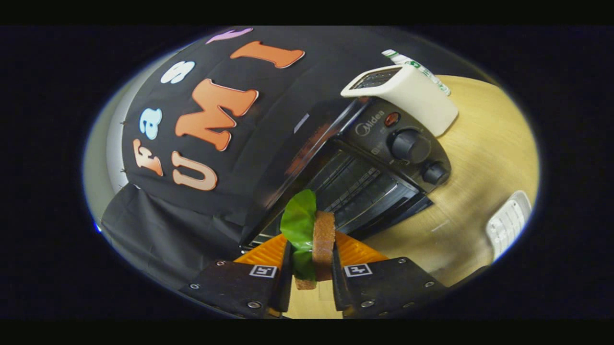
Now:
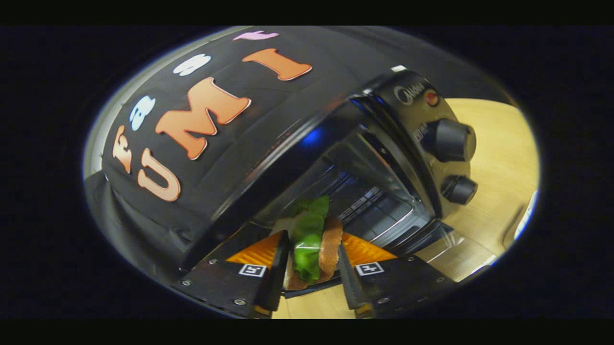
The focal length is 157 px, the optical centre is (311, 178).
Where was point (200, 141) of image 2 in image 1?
[223, 134]
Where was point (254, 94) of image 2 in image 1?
[259, 85]
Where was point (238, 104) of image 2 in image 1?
[247, 96]
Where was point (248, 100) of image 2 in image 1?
[255, 91]
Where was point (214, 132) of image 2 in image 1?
[234, 124]
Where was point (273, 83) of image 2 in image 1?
[273, 71]
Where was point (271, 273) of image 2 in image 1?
on the gripper
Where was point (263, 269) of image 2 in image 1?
on the gripper
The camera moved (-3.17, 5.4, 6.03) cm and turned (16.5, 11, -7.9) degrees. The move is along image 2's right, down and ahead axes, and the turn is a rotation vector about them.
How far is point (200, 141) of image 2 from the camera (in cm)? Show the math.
Same point in image 1: (223, 134)
Lens distortion: too large to triangulate
Depth by eye: about 49.2 cm
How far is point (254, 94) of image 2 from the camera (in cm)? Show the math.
Same point in image 1: (259, 85)
Lens distortion: too large to triangulate
Depth by eye: about 47.1 cm
